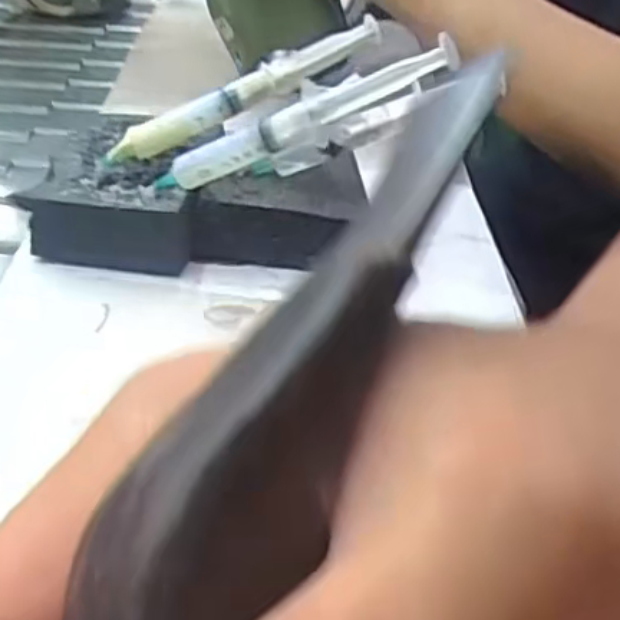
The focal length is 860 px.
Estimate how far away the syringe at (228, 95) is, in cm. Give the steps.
Edge pixels: (104, 162), (378, 27)
Actual span ≈ 16.1 cm
Span in the image = sqrt((378 - 104)^2 + (162 - 27)^2) = 305 px
Distance = focal length * actual span / span in the image = 860 * 16.1 / 305 = 45.4 cm
